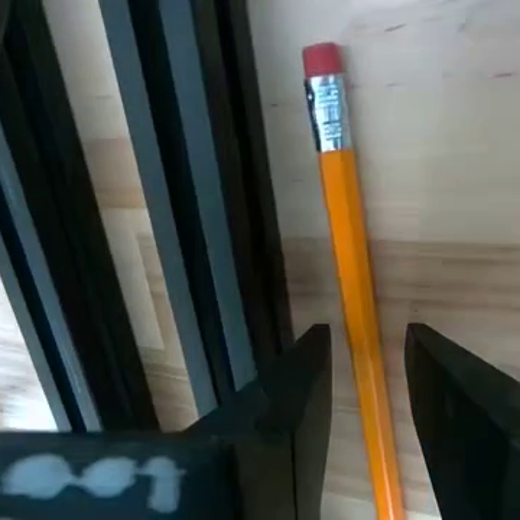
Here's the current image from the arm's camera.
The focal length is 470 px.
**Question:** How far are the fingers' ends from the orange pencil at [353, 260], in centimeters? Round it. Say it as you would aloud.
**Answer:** Two centimetres

